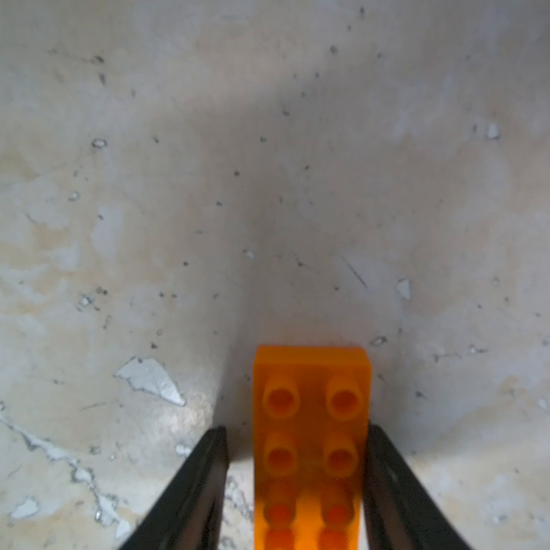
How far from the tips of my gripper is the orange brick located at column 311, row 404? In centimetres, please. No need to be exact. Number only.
3

